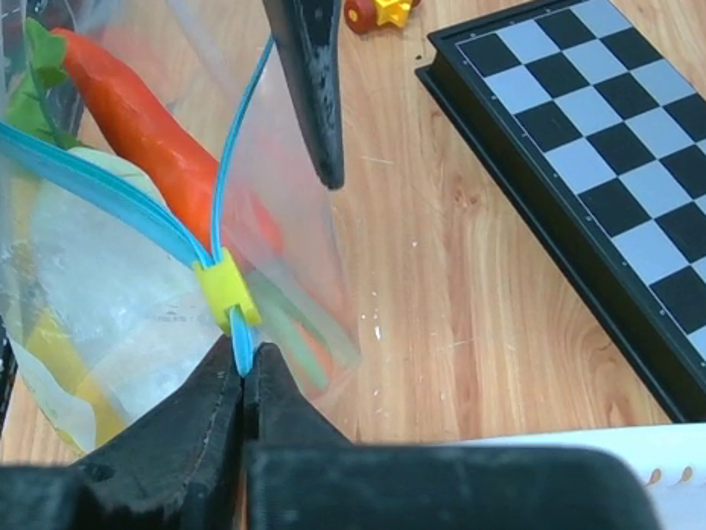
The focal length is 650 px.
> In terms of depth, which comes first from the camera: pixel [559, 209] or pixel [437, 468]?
pixel [437, 468]
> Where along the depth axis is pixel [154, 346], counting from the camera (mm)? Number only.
173
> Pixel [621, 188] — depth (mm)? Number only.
447
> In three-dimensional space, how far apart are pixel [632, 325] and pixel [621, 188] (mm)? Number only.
91
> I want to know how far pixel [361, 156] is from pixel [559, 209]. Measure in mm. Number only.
137
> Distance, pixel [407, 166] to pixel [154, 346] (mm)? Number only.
327
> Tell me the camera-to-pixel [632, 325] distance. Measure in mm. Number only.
422
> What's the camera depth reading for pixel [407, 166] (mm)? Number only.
474
